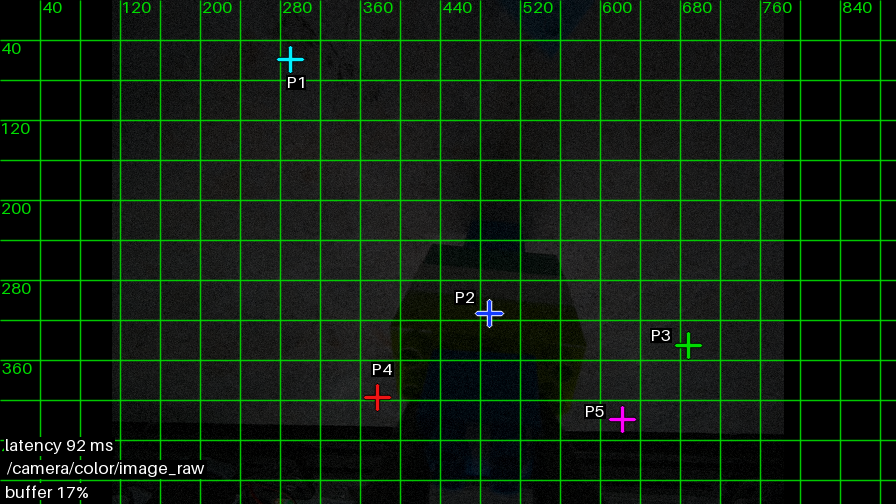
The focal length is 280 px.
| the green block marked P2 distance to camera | 9.6 centimeters. |
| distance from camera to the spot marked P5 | 22.3 centimeters. |
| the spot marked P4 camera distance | 25.7 centimeters. |
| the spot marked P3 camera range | 18.4 centimeters. |
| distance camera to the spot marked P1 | 15.5 centimeters. |
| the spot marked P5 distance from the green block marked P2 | 21.5 centimeters. |
